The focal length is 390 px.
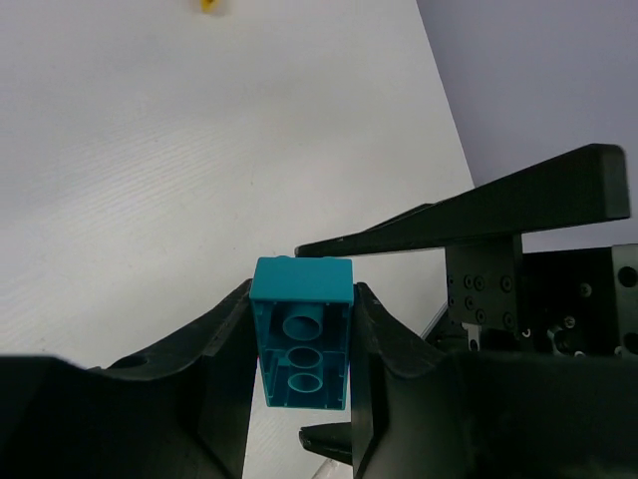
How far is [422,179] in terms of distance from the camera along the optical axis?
1.778 feet

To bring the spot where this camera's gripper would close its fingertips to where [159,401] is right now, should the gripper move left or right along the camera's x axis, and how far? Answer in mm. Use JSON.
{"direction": "left", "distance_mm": 16}

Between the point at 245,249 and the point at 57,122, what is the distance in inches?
6.68

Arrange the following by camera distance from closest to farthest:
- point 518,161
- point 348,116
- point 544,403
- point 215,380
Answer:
point 544,403 → point 215,380 → point 348,116 → point 518,161

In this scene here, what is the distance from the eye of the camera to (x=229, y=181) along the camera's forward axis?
0.35 metres

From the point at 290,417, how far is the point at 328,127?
0.30m

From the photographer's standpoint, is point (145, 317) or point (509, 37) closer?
point (145, 317)

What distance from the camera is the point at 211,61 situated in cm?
33.7

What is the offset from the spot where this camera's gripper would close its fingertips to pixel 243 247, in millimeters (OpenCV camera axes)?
(-59, -15, 203)

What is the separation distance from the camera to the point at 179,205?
0.32 meters

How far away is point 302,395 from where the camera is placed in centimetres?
15.1

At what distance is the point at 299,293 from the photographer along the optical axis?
0.394 ft

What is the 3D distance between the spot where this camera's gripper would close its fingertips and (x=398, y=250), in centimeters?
4.2

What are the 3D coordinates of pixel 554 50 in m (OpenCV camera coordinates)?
(0.322, -0.262, 0.517)

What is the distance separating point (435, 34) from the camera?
0.60m

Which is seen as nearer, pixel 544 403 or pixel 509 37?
pixel 544 403

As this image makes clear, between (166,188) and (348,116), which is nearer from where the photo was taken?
(166,188)

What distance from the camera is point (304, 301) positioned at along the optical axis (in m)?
0.12

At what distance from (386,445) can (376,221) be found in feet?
1.37

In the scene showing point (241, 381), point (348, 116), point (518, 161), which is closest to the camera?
point (241, 381)

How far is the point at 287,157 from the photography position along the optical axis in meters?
0.39

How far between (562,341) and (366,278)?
307 millimetres

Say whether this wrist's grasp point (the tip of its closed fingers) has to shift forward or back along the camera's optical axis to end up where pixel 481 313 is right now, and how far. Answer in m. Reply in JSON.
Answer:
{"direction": "forward", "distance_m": 0.027}

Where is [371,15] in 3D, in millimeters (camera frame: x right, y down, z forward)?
(70, -287, 481)

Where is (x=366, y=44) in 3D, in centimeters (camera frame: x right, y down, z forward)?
(6.3, -24.6, 47.4)

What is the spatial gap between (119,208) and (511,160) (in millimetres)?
587

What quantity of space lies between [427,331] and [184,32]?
0.45 m
